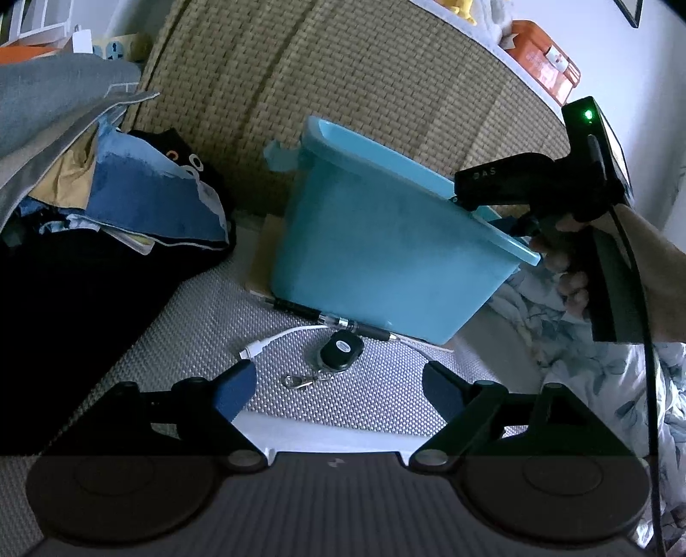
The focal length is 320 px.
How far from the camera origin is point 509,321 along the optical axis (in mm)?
441

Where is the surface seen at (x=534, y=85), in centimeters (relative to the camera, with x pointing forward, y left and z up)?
(41.9, -36.0, 37.2)

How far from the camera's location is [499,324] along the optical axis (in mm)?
441

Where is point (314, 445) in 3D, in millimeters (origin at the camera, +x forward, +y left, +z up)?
(175, 15, -95)

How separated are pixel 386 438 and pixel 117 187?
28.2 centimetres

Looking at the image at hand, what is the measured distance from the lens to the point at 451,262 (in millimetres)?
276

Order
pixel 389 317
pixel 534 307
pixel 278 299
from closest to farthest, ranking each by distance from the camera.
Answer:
pixel 278 299
pixel 389 317
pixel 534 307

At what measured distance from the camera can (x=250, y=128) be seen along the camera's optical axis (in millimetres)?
396

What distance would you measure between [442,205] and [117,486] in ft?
0.803

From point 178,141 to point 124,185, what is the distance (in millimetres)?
138

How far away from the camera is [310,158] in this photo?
231 millimetres

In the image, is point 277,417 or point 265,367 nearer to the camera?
point 277,417

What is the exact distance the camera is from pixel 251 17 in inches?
12.18

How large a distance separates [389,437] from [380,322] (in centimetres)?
13.7

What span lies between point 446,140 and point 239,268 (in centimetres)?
37.9

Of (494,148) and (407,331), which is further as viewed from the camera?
(494,148)

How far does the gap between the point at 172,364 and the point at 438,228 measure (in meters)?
0.227

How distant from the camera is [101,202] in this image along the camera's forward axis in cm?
19.0

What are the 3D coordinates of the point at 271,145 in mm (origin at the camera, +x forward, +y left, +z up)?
(278, 64, 134)

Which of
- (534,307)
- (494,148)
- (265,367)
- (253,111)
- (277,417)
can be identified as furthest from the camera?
(494,148)

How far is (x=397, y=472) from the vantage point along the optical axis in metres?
0.057

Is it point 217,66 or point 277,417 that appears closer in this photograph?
point 277,417

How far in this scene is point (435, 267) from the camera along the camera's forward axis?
0.913ft
